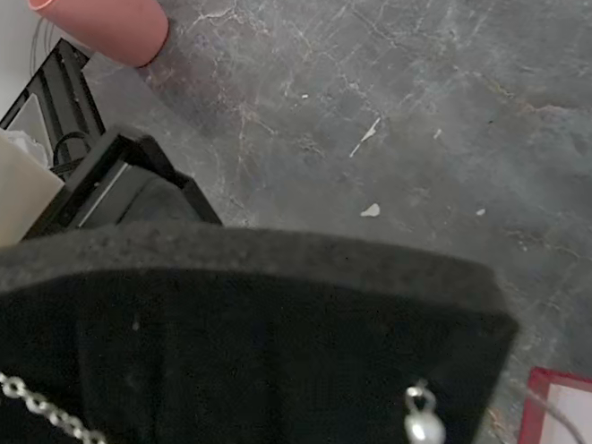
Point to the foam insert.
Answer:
(266,362)

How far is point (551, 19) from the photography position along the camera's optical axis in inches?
12.74

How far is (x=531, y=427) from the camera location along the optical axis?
257 mm

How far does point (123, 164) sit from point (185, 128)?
304 mm

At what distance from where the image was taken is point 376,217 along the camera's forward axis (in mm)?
336

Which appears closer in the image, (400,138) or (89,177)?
(89,177)

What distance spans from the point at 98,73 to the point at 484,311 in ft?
1.839

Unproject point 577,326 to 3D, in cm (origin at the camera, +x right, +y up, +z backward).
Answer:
(10.8, -3.9, -26.8)

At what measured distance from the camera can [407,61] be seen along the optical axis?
362 mm

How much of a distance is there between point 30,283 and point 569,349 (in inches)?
9.66

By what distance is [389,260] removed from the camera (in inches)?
2.88

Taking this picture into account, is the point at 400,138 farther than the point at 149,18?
No

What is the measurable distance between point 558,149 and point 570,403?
104 mm

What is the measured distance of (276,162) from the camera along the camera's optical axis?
1.285 feet

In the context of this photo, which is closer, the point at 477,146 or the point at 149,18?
the point at 477,146

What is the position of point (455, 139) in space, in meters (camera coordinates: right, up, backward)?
(0.077, 0.039, -0.327)

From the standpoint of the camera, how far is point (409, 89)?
354mm

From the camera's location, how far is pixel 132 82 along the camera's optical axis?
1.726ft
